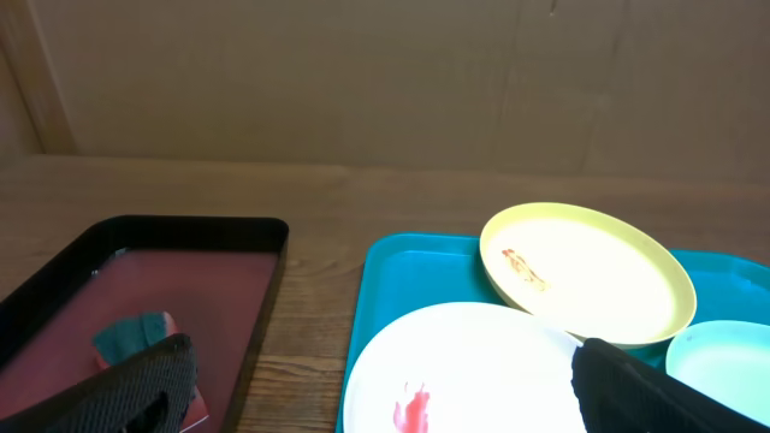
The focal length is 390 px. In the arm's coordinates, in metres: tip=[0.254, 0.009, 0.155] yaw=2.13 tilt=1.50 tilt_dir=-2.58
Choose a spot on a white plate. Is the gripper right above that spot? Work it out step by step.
White plate: pixel (468, 360)
Where the gripper would land: below the image
Error right in the image ≈ 0.069 m
Error up in the image ≈ 0.134 m
Image right, in the arm's axes = (cos(yaw), sin(yaw)) = (cos(2.13), sin(2.13)) = (-0.531, 0.848)
Image up, in the arm's axes = (-sin(yaw), cos(yaw)) = (-0.848, -0.531)
Move = error right × image right + error up × image up = 0.069 × (-0.531, 0.848) + 0.134 × (-0.848, -0.531) = (-0.150, -0.013) m
New position = tip + move = (0.254, 0.009) + (-0.150, -0.013) = (0.104, -0.004) m
Length of the move = √((-0.150)² + (-0.013)²) = 0.151 m
Lined up (within 0.02 m)? 0.151 ≥ 0.02, so no
